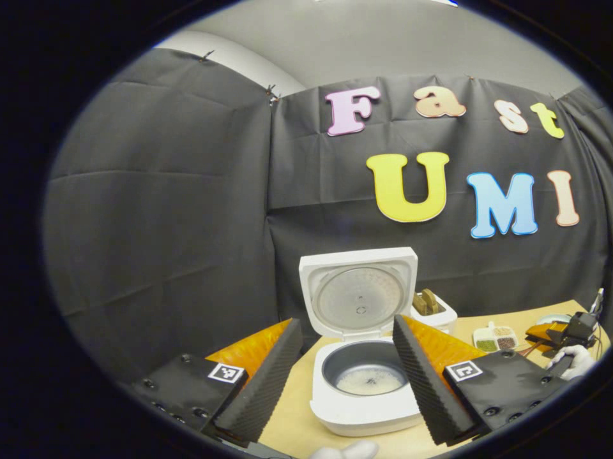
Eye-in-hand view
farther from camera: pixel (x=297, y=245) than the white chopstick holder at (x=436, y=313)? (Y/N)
Y
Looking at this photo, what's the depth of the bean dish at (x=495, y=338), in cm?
35.7 cm
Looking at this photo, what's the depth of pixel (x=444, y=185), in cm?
69.4 cm
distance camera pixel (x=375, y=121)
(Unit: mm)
851 mm
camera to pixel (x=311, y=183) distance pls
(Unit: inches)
39.4 in
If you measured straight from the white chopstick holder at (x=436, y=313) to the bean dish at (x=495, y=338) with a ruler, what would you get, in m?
0.283 m
